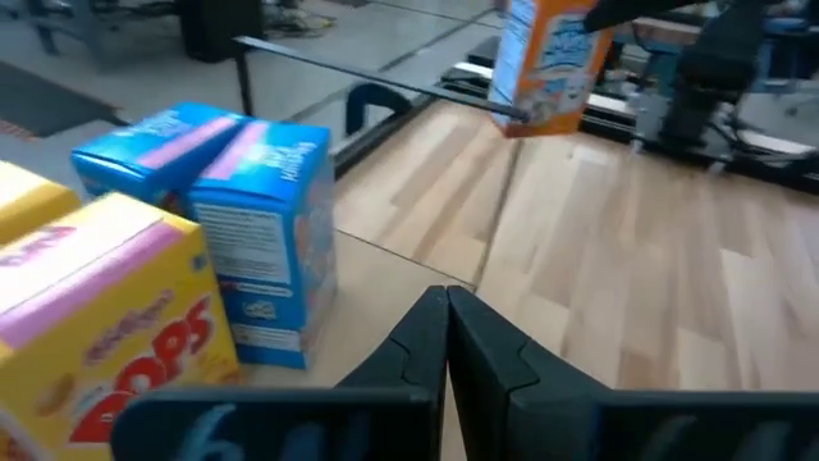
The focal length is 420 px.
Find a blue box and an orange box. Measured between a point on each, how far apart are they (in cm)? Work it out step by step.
Blue box: at (146, 160), depth ≈ 17.7 cm
Orange box: at (550, 59), depth ≈ 32.0 cm
Difference across the image ≈ 24.5 cm
Depth difference = 32.0 - 17.7 = 14.3 cm
Straight-line distance = sqrt(difference across the image^2 + depth difference^2) = sqrt(24.5^2 + 14.3^2) = 28.4 cm
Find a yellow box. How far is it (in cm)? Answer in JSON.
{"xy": [35, 200], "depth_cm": 15.2}
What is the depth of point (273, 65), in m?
3.045
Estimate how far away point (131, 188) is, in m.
0.175
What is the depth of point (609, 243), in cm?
43.3
